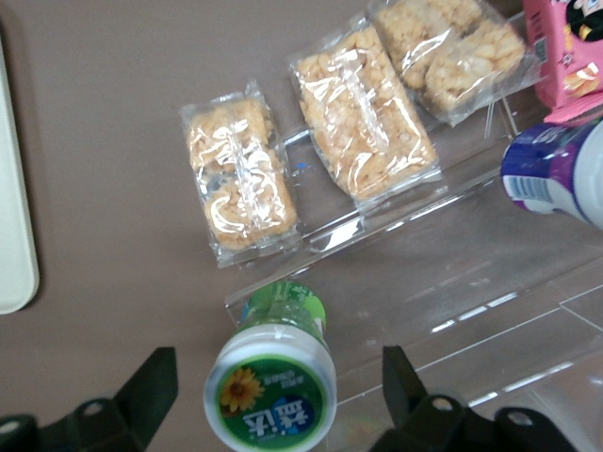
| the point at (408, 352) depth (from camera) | 323 mm |
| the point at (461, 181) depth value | 296 mm |
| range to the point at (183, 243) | 314 mm |
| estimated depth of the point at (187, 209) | 310 mm |
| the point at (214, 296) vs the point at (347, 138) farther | The point at (214, 296) |
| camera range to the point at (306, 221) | 304 mm |
